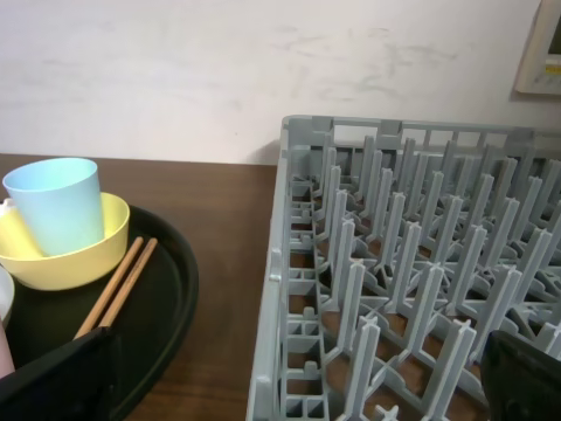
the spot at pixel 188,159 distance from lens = 64.1 centimeters
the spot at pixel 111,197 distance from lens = 40.3 centimeters
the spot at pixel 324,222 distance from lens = 45.7 centimeters
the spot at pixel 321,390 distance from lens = 25.2 centimeters
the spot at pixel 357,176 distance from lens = 55.2 centimeters
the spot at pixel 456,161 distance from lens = 53.7 centimeters
